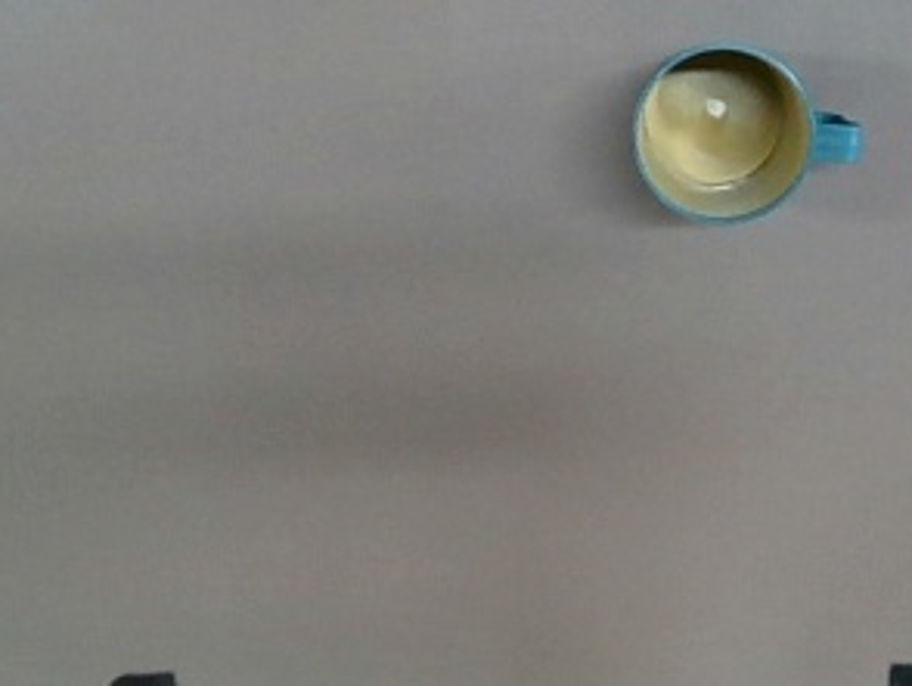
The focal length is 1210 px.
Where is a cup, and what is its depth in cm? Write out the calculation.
Pixel: (727, 125)
Opposite edges: (644, 180), (801, 87)
Span in the image = √((801 − 644)² + (180 − 87)²) = 182 px
Real span ≈ 9.2 cm
Distance = focal length × real span ÷ span in the image = 1210 × 9.2 ÷ 182 = 61.2 cm
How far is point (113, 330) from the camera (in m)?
0.67
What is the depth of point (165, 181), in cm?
65.5
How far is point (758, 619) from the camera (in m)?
0.69
